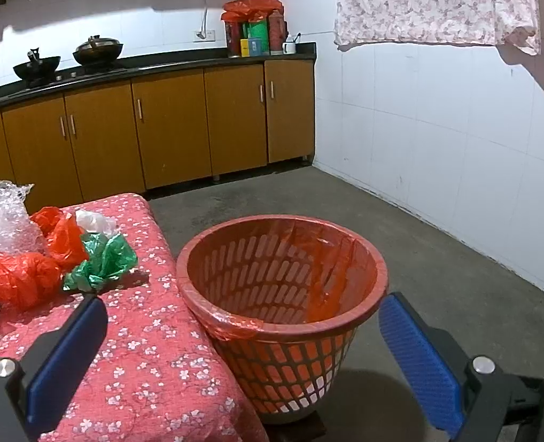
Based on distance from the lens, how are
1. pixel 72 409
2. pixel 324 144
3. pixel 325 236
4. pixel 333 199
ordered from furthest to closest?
pixel 324 144, pixel 333 199, pixel 325 236, pixel 72 409

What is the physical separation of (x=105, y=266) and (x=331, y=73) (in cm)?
189.3

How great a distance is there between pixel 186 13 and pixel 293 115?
1.103m

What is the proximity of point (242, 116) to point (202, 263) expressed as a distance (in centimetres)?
160.3

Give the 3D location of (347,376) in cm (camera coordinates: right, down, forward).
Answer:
(19.7, 39.7, 76.0)

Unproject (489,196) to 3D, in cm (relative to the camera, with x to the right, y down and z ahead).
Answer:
(92.6, -9.0, 117.2)

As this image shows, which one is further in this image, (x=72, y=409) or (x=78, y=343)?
(x=72, y=409)

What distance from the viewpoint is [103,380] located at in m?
0.256

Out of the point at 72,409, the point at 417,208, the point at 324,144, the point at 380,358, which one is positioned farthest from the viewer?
the point at 324,144

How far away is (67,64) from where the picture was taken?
5.674 ft

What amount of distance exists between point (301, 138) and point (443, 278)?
137.9 centimetres

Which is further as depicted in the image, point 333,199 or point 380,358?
point 333,199

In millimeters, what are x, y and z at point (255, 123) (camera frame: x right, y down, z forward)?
(-97, -607, 1980)

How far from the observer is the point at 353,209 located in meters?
1.714

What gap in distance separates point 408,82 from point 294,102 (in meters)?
0.838

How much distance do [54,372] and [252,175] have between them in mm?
2152

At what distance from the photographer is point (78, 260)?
1.196 ft

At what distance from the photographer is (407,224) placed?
5.059 ft

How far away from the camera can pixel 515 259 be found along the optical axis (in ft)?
3.604

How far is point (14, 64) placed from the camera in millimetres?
1523

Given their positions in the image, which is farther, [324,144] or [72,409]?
[324,144]

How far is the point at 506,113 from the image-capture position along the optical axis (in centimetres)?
98.7

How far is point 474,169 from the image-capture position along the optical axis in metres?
1.208
